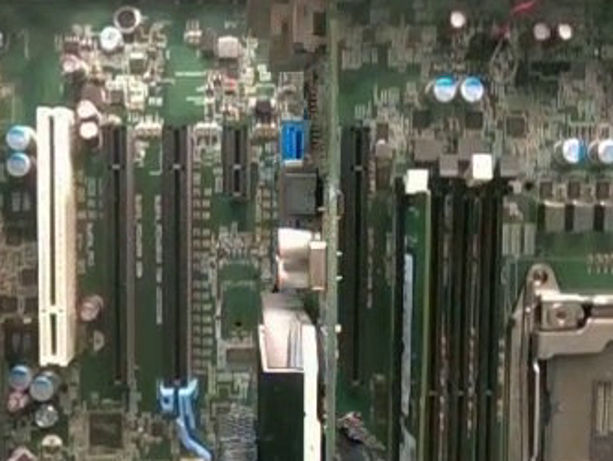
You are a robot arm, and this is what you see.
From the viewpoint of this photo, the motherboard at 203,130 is 25.0 cm away.
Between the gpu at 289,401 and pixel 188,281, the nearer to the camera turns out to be the gpu at 289,401.
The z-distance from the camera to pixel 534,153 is 26.0 cm.
